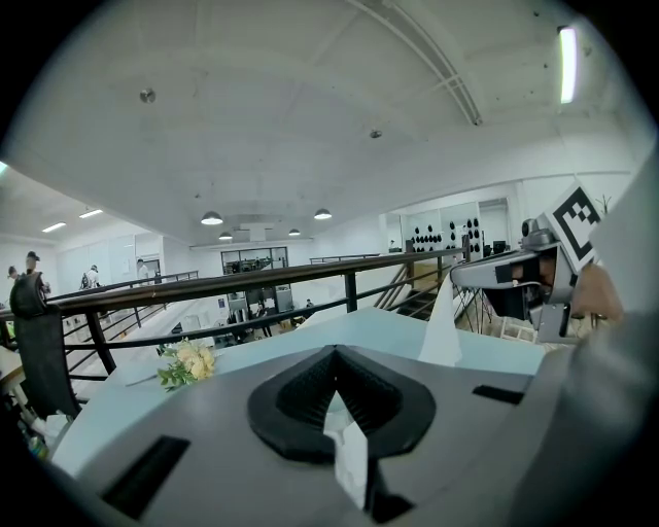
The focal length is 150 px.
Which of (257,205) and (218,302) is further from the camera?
(218,302)

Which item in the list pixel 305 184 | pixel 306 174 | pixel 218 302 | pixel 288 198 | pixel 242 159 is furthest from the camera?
pixel 218 302

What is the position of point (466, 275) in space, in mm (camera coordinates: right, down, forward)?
(158, 11, 149)

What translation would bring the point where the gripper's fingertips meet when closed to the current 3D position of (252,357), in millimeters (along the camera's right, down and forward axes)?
(-265, 242, 317)

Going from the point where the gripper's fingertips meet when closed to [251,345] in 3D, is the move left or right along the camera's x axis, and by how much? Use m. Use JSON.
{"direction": "left", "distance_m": 0.307}

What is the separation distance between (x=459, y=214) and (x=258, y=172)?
5.66 metres

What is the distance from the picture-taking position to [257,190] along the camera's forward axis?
4.17 m

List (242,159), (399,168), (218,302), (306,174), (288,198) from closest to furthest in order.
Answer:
(242,159) → (399,168) → (306,174) → (288,198) → (218,302)

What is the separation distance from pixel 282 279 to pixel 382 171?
4207mm

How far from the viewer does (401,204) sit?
148.66 inches

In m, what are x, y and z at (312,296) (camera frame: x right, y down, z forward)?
(-0.922, 1.420, 7.067)

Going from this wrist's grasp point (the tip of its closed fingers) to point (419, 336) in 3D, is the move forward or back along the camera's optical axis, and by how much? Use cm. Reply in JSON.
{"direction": "forward", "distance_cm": 37.2}

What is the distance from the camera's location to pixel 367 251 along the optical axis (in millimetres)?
4944

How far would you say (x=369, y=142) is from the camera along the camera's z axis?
9.430 ft

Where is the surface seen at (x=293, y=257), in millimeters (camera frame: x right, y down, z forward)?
(-1812, -401, 7182)

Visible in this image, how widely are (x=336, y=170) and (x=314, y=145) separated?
1119 millimetres

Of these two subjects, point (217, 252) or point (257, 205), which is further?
point (217, 252)

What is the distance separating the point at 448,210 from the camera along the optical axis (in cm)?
391.0

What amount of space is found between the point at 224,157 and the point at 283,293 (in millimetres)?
6287

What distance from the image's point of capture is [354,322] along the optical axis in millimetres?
665

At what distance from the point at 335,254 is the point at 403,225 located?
105.40 inches

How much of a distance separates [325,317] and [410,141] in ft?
13.34

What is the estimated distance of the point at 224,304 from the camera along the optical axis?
622.9 centimetres

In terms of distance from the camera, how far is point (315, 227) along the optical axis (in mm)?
6480

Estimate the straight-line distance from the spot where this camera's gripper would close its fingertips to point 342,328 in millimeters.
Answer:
547

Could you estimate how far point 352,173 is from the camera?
13.478 feet
